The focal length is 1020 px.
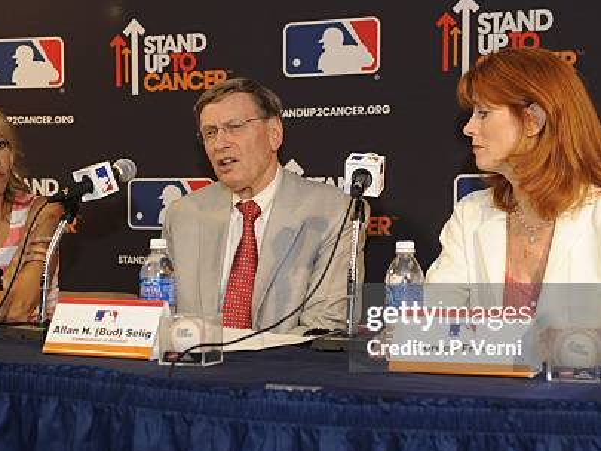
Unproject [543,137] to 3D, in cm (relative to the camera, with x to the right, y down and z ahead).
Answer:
(52, -19, 220)

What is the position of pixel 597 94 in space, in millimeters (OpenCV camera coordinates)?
(843, -373, 2930)

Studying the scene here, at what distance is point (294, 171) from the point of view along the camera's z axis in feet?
10.7

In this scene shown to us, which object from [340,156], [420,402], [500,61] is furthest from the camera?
[340,156]

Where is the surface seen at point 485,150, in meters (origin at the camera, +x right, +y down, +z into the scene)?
(0.40, -0.16, 2.23)

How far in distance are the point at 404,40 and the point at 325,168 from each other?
463mm

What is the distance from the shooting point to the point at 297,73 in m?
3.27

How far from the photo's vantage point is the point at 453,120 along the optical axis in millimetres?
3096

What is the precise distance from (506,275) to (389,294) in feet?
2.00

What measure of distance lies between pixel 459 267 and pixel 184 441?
37.8 inches

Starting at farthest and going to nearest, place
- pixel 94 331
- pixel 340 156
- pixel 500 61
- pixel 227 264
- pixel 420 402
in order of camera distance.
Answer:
1. pixel 340 156
2. pixel 227 264
3. pixel 500 61
4. pixel 94 331
5. pixel 420 402

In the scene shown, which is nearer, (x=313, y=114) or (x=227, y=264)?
(x=227, y=264)

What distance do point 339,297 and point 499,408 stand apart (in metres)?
1.22

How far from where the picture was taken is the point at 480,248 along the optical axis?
2.23 meters

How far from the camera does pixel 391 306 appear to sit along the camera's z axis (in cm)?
156

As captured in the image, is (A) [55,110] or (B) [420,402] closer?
(B) [420,402]

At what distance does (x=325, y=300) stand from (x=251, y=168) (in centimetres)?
45

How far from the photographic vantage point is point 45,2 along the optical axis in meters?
3.60

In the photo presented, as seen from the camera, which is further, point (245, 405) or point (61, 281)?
point (61, 281)

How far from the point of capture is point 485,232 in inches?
87.6

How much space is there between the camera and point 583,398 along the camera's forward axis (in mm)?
1355

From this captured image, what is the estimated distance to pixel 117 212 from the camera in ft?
11.6

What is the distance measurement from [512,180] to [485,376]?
2.57ft
